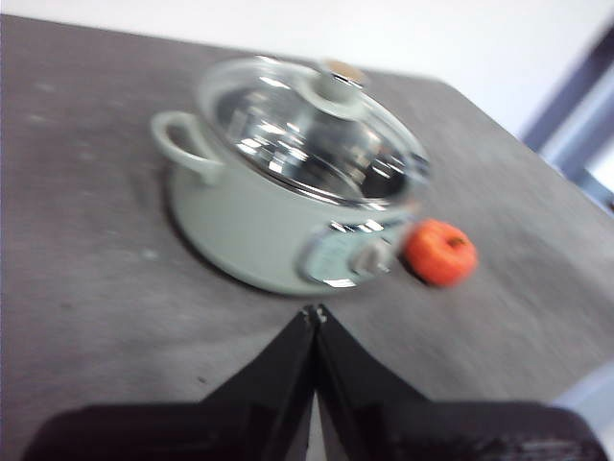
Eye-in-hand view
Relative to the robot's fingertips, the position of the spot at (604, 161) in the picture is higher.
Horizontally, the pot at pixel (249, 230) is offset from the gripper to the left.
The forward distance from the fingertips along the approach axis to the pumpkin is 348 millimetres.
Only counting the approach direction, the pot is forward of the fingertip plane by 224 millimetres.
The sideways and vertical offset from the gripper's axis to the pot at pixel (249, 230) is 53 millimetres to the left and 55 millimetres down.
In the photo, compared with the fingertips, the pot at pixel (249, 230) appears higher.
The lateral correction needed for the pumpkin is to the right.
